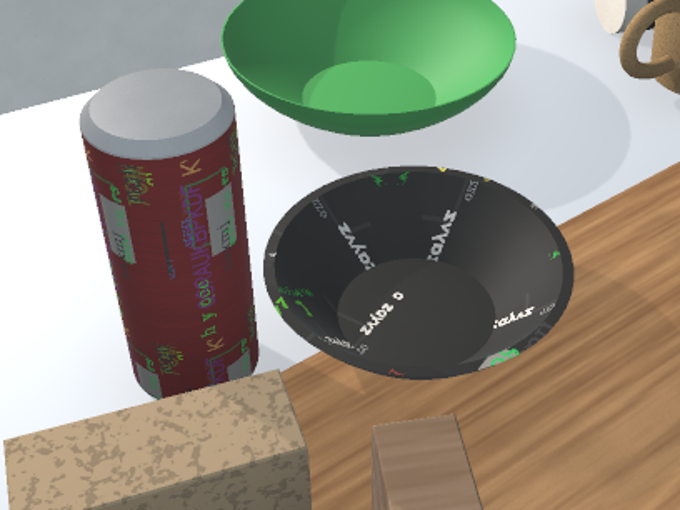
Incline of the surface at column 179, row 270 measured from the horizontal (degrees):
90 degrees
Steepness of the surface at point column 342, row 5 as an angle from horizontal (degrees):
46 degrees
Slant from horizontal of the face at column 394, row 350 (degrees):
0 degrees
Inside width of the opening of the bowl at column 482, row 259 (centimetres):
12.4 centimetres
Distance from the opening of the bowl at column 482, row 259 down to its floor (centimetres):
3.2 centimetres
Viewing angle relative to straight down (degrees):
48 degrees
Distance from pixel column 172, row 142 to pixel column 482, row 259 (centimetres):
18.4 centimetres
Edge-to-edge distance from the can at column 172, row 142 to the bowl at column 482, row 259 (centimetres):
0.5 centimetres
